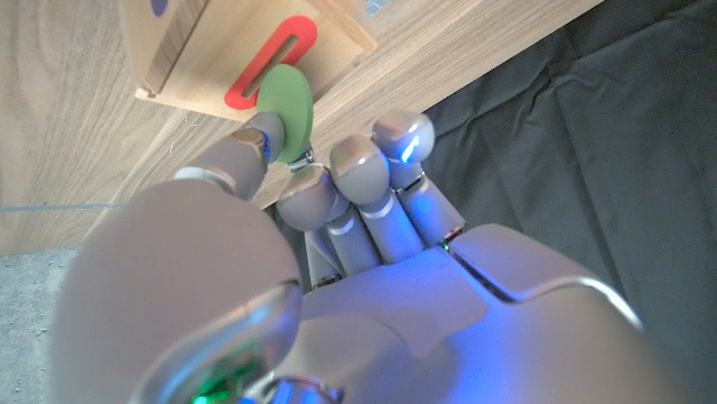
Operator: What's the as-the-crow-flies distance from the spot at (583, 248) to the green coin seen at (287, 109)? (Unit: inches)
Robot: Around 19.2 in.
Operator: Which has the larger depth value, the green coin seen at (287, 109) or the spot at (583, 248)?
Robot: Probably the spot at (583, 248).
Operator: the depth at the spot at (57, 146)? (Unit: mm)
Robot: Approximately 253 mm.
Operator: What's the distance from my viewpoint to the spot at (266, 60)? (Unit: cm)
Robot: Estimated at 11.9 cm.
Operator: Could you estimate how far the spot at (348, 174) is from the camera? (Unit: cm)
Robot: I'd say 8.4 cm.
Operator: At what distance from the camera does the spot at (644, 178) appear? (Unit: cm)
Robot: 34.9 cm.
